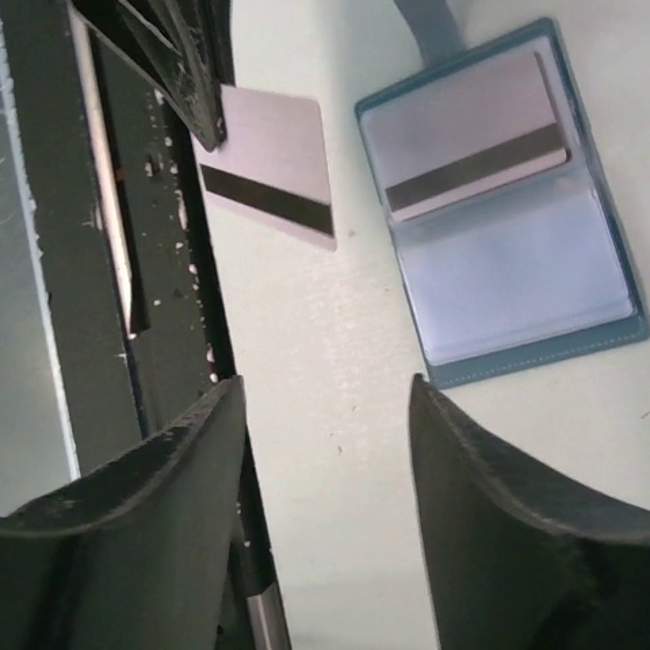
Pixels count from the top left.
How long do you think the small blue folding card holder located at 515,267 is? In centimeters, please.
15.6 centimeters
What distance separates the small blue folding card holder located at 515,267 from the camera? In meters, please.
0.275 meters
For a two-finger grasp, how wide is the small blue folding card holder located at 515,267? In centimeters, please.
10.2 centimeters
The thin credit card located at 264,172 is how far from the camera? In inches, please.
8.5 inches
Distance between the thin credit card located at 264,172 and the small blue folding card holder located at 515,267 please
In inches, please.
5.1 inches
